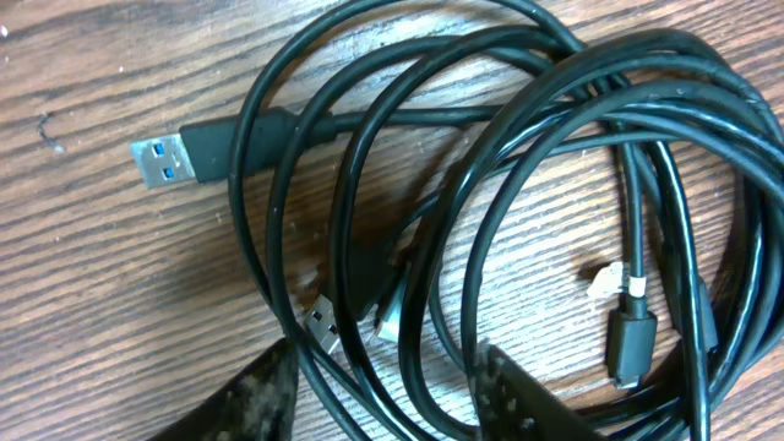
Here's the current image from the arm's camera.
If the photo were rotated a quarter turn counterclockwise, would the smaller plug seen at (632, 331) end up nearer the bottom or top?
top
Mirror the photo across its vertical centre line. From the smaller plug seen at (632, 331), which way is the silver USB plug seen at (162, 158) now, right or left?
right
